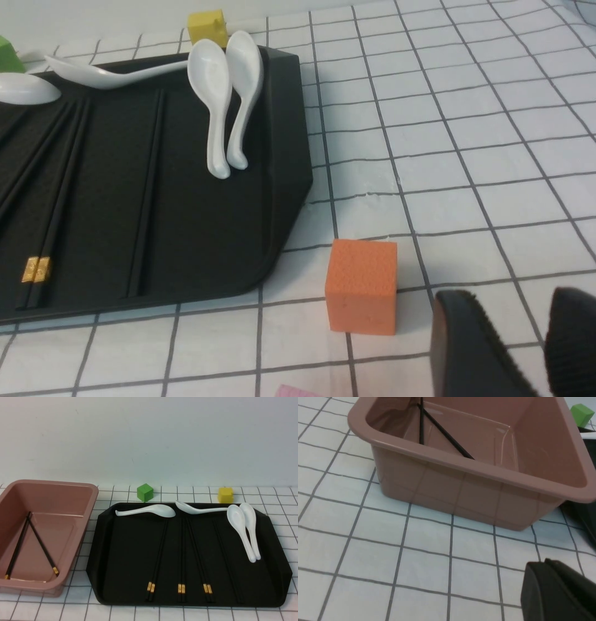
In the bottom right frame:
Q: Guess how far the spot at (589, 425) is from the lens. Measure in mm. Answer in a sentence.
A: The depth is 607 mm.
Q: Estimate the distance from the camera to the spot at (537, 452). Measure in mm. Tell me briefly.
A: 375 mm or so.
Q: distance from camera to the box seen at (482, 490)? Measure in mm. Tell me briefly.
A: Depth: 259 mm.
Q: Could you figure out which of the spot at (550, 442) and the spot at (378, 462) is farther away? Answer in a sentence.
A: The more distant is the spot at (550, 442).
